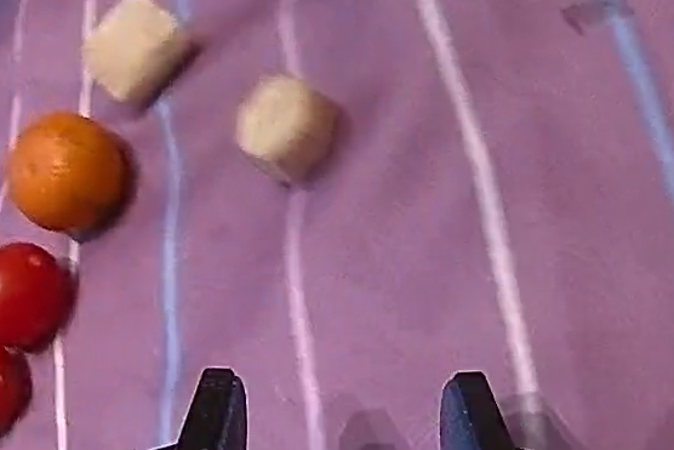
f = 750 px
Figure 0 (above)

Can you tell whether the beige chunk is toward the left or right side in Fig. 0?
left
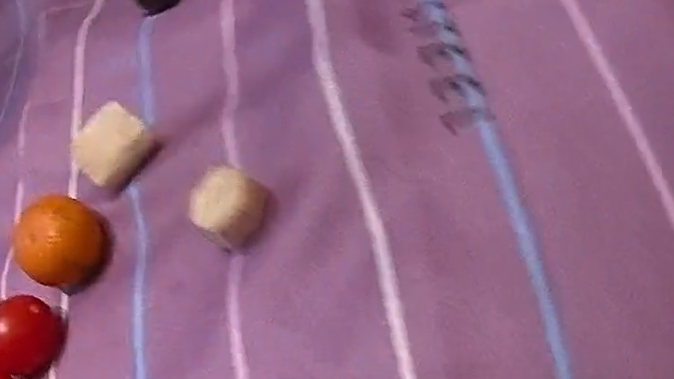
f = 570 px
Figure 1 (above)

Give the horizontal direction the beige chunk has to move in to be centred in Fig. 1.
right
